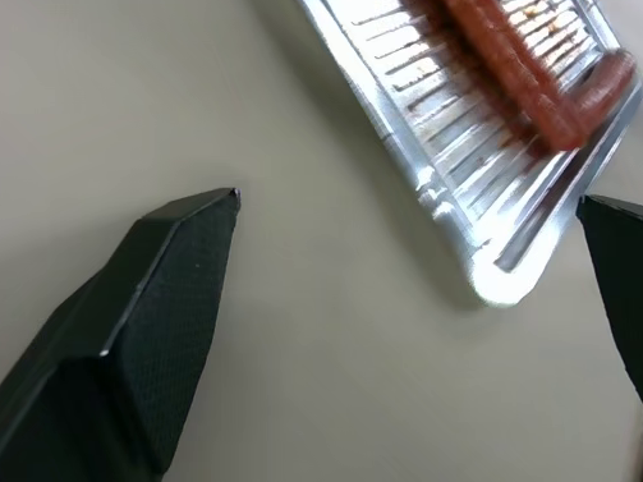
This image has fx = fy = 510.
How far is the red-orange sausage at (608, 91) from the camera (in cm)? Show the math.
Actual size ≈ 1.7 cm
Endpoints: (589, 77), (619, 100)
Size in pixels = √((619 − 589)² + (100 − 77)²) = 38 px
Depth = focal length × actual size ÷ size in pixels = 510 × 1.7 ÷ 38 = 22.8 cm
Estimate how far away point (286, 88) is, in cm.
12.8
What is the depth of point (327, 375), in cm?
10.6
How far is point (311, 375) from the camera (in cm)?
10.4
